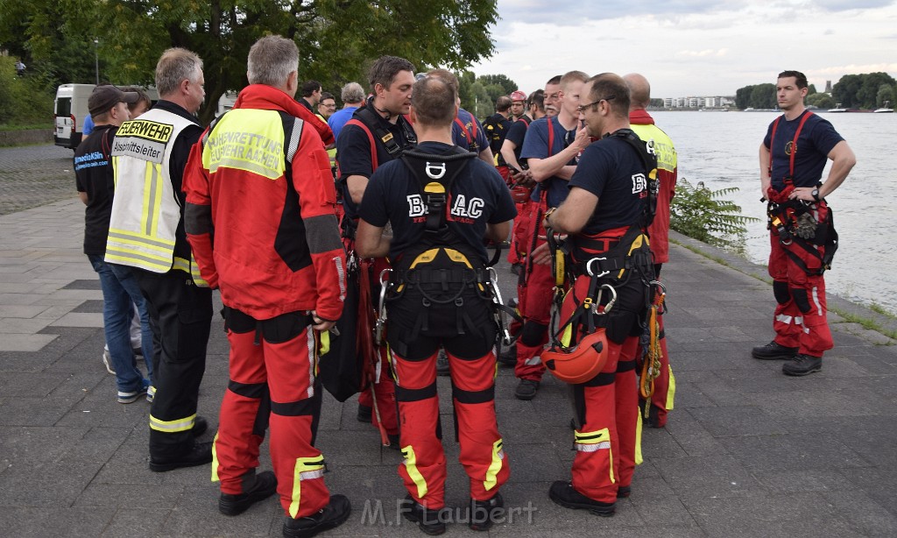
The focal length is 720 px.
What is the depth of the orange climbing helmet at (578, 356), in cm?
338.1
